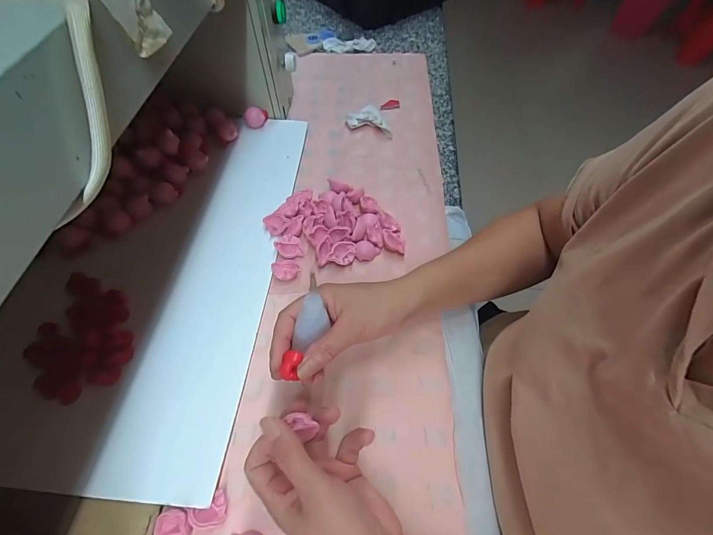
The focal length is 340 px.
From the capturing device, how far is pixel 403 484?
295 millimetres

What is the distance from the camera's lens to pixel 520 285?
1.233ft

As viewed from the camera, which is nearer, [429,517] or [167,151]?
[429,517]

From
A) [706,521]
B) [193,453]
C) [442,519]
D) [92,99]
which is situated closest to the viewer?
[706,521]

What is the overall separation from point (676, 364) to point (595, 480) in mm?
84

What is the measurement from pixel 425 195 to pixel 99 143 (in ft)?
1.252

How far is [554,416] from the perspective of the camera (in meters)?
0.230

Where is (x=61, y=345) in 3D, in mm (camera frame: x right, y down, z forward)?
(-301, 80, 342)

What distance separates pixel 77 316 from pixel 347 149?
0.415 metres

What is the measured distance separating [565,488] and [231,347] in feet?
1.084

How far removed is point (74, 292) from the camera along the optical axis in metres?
0.379

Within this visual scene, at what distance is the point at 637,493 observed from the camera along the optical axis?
0.173m

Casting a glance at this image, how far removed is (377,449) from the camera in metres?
0.309

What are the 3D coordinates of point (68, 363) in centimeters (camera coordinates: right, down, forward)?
(-28.6, 9.6, 33.4)

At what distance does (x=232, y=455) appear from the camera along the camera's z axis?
1.020 feet

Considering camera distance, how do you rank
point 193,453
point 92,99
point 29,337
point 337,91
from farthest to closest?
point 337,91, point 29,337, point 193,453, point 92,99

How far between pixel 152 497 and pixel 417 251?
35.6cm

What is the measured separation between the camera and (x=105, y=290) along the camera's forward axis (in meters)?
0.383

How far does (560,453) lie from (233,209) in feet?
1.495

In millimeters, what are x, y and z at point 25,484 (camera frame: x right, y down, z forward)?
(-282, 185, 286)

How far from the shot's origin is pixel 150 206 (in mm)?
440

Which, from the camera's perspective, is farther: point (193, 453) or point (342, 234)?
point (342, 234)

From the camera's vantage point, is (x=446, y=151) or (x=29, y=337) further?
(x=446, y=151)
